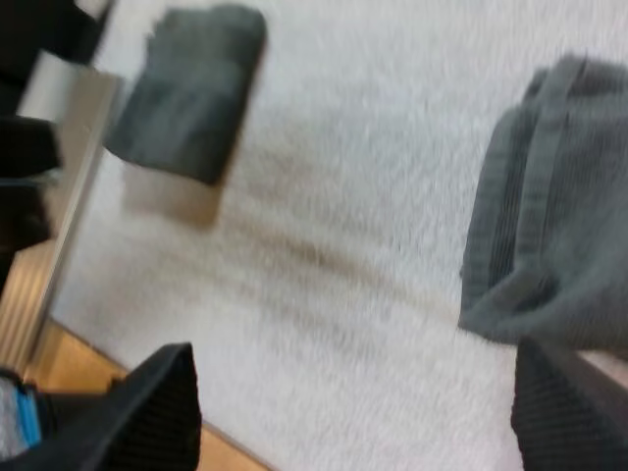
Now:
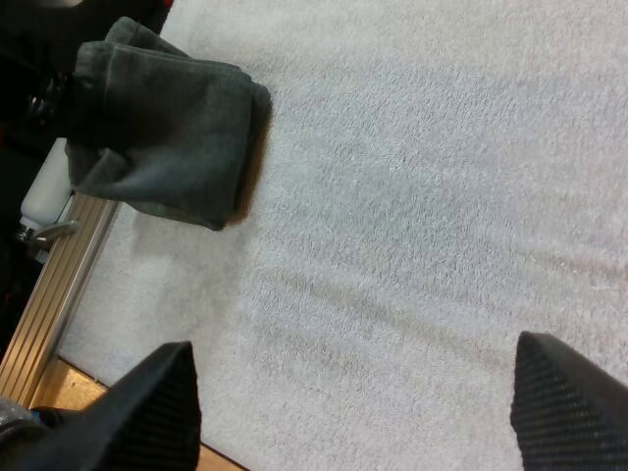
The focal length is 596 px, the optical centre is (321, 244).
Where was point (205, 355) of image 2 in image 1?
[206, 331]
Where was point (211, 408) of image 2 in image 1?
[214, 390]
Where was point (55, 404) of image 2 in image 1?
[52, 371]
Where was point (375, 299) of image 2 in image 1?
[394, 276]
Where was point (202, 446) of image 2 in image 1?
[205, 431]
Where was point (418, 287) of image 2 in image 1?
[444, 263]
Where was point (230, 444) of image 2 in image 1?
[235, 429]
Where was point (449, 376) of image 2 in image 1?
[482, 370]
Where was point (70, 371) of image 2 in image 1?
[65, 336]
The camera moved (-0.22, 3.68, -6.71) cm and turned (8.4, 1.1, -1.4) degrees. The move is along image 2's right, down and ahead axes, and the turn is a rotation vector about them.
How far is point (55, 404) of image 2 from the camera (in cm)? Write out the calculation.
In image 1: (52, 371)
Lens distortion: small
Without the rotation = (52, 371) rotated by (-8.4, -1.1, 1.4) degrees = (22, 460)
Disparity in y = 460 - 404 = 56 px
Pixels from centre = 460 - 244 = 216 px
Depth = (focal length * move down - pixels from centre * move ahead) / disparity = (596 * 3.68 - 216 * (-6.71)) / 56 = (2193.28 - (-1449.36)) / 56 = 3642.64 / 56 = 65.0 cm
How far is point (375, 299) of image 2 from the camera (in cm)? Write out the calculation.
In image 1: (394, 276)
Lens distortion: small
Without the rotation = (394, 276) rotated by (-8.4, -1.1, 1.4) degrees = (382, 366)
Disparity in y = 366 - 299 = 67 px
Pixels from centre = 366 - 244 = 122 px
Depth = (focal length * move down - pixels from centre * move ahead) / disparity = (596 * 3.68 - 122 * (-6.71)) / 67 = (2193.28 - (-818.62)) / 67 = 3011.9 / 67 = 45.0 cm
